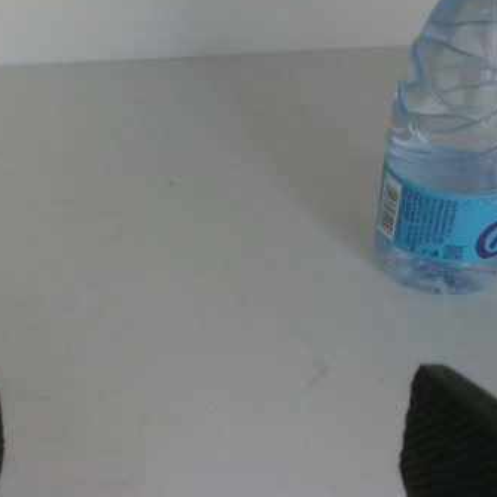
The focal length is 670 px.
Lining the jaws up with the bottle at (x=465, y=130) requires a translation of 0.117 metres right and 0.011 metres up.
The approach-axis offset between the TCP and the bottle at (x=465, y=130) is 0.182 metres.
